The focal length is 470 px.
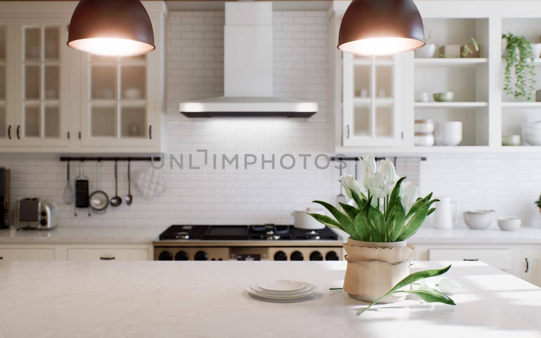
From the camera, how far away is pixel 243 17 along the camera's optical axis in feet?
12.4

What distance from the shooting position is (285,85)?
13.7 feet

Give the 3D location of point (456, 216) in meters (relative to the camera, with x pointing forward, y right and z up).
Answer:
(4.16, 1.61, -0.41)

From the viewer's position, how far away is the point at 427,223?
4.19 meters

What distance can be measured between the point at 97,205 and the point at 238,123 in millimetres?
1443

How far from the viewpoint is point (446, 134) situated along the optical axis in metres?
3.86

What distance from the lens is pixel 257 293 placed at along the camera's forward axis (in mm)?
1767

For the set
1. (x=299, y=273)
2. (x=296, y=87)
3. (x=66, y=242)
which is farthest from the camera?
(x=296, y=87)

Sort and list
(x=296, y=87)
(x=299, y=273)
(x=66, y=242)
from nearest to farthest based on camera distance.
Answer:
(x=299, y=273) < (x=66, y=242) < (x=296, y=87)

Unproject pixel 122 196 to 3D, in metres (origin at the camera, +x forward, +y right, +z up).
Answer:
(4.11, -1.32, -0.24)

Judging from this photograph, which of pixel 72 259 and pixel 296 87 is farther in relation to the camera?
pixel 296 87

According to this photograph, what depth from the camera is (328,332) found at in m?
1.43

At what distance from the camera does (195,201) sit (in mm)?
4166

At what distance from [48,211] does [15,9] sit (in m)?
1.66

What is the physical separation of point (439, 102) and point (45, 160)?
11.2 feet

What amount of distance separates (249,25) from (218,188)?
143 centimetres

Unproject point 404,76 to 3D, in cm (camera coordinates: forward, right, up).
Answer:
(380, 107, 74)

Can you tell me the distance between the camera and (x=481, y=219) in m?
3.86

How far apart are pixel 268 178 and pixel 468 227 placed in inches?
67.7

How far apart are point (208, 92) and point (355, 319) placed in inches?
117

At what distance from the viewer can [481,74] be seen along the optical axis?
4021 millimetres
